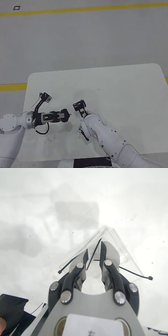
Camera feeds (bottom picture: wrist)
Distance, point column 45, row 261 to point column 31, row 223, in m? That's roughly 0.076 m.
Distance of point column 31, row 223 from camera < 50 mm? no
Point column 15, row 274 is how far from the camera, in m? Around 0.193 m.
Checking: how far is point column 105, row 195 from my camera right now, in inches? The depth is 3.7 in.
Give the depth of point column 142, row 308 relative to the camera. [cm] Around 20.2 cm.
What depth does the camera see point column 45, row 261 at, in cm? About 16.5 cm from the camera.
